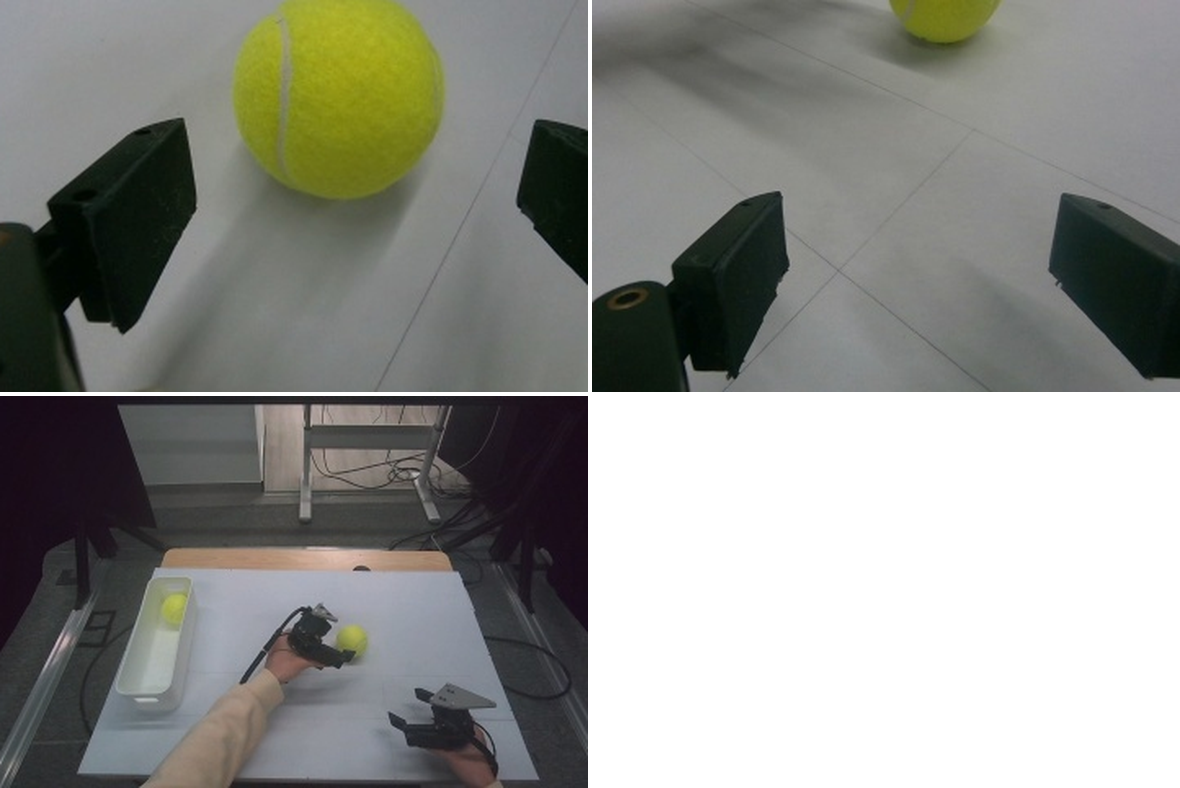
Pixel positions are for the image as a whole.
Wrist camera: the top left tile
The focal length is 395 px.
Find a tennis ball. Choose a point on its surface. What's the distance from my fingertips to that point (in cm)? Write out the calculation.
Where the fingertips would meet: pixel (349, 157), depth: about 10.8 cm
Tennis ball: pixel (338, 91), depth: about 9.8 cm
Ahead = object depth - fingertip depth = 9.8 - 10.8 = -1.0 cm
Right of the fingertips: about -0.3 cm
Down from the fingertips: about -1.6 cm
Straight-line distance = sqrt(ahead^2 + right^2 + down^2) = sqrt((-1.0)^2 + (-0.3)^2 + (-1.6)^2) = 1.9 cm
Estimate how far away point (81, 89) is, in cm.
15.1
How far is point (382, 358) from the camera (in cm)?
12.8
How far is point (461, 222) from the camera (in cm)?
15.5
